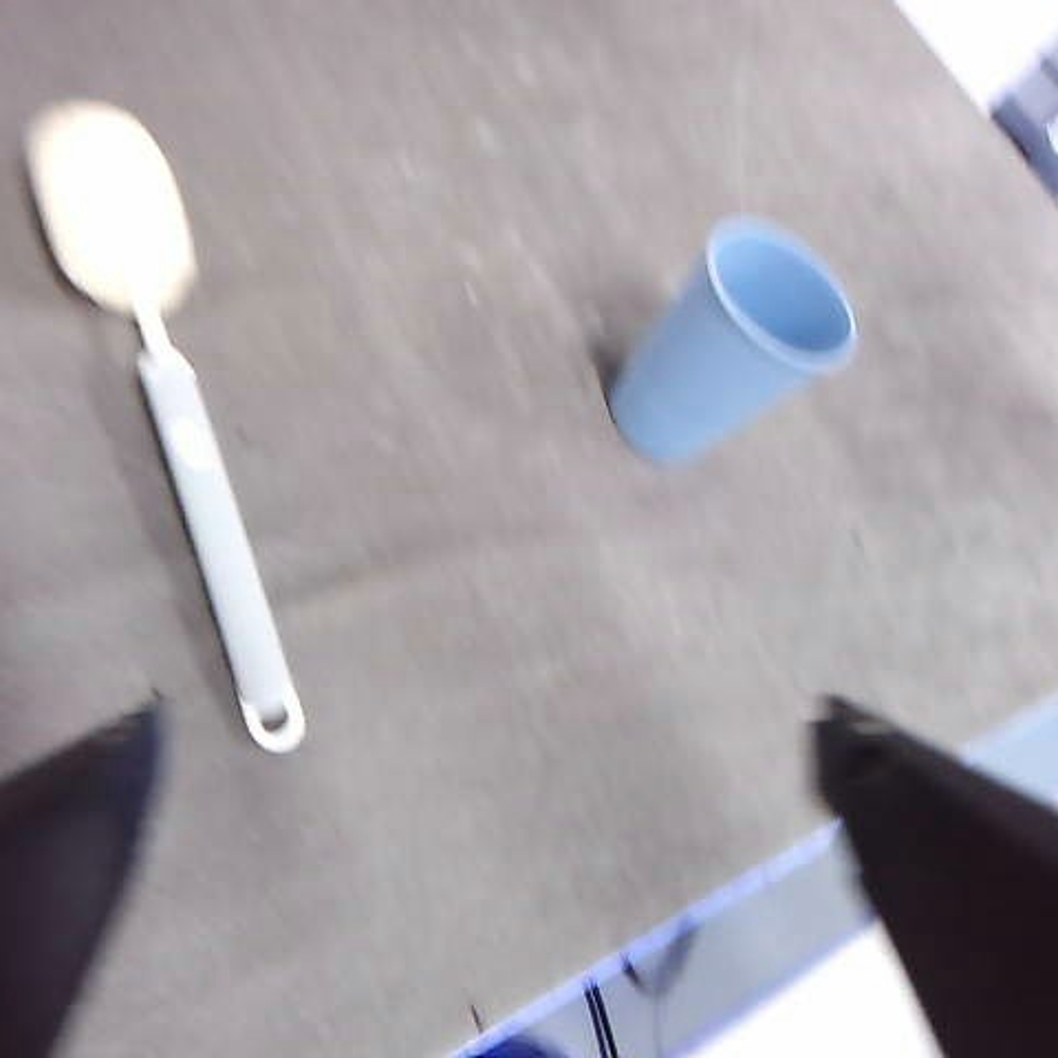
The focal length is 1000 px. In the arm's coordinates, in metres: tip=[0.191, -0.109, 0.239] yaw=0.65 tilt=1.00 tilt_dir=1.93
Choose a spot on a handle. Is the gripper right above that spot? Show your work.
Handle: pixel (272, 715)
Spot straight below the gripper: (188, 998)
Error right in the picture ≈ 0.014 m
Error up in the picture ≈ 0.093 m
Picture right, in the arm's axes = (cos(yaw), sin(yaw)) = (cos(0.65), sin(0.65)) = (0.796, 0.605)
Picture up, in the arm's axes = (-sin(yaw), cos(yaw)) = (-0.605, 0.796)
Move = error right · picture right + error up · picture up = 0.014 · (0.796, 0.605) + 0.093 · (-0.605, 0.796) = (-0.045, 0.082) m
Target = tip + move = (0.191, -0.109) + (-0.045, 0.082) = (0.146, -0.027) m
Length of the move = √((-0.045)² + 0.082²) = 0.094 m
Lined up (within 0.02 m)? 0.094 ≥ 0.02, so no
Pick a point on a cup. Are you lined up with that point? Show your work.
Cup: pixel (719, 364)
Spot straight below the gripper: (188, 998)
Error right in the picture ≈ 0.180 m
Error up in the picture ≈ 0.259 m
Picture right, in the arm's axes = (cos(yaw), sin(yaw)) = (cos(0.65), sin(0.65)) = (0.796, 0.605)
Picture up, in the arm's axes = (-sin(yaw), cos(yaw)) = (-0.605, 0.796)
Move = error right · picture right + error up · picture up = 0.180 · (0.796, 0.605) + 0.259 · (-0.605, 0.796) = (-0.013, 0.315) m
Target = tip + move = (0.191, -0.109) + (-0.013, 0.315) = (0.178, 0.206) m
Length of the move = √((-0.013)² + 0.315²) = 0.315 m
Lined up (within 0.02 m)? 0.315 ≥ 0.02, so no
